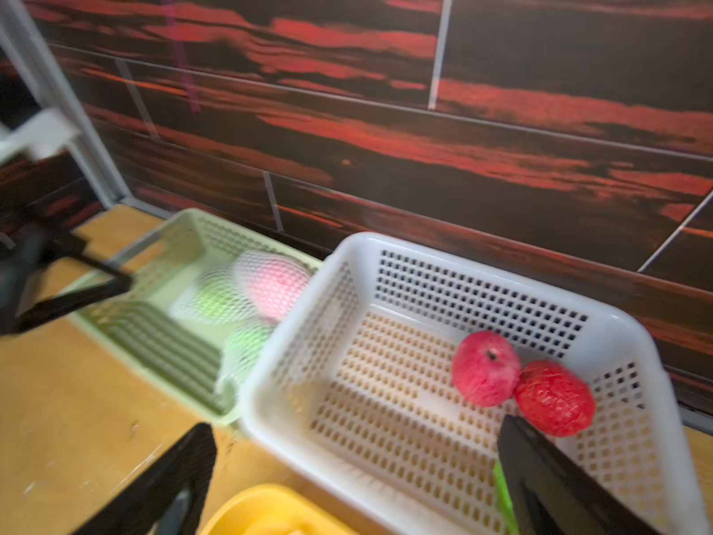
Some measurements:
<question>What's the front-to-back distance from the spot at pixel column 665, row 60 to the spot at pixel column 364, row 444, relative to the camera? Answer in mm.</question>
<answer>133 millimeters.</answer>
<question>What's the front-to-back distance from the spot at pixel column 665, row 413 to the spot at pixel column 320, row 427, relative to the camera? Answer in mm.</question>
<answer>94 millimeters.</answer>
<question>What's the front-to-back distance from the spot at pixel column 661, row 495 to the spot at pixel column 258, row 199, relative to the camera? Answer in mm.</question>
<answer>255 millimeters.</answer>
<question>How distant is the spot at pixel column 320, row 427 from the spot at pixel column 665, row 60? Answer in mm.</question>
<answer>414 millimeters.</answer>
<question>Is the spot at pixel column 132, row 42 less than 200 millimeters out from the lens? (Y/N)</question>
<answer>N.</answer>
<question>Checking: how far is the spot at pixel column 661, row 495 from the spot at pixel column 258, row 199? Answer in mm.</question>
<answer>531 millimeters.</answer>
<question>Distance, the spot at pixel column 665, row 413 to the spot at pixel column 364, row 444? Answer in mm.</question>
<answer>269 millimeters.</answer>
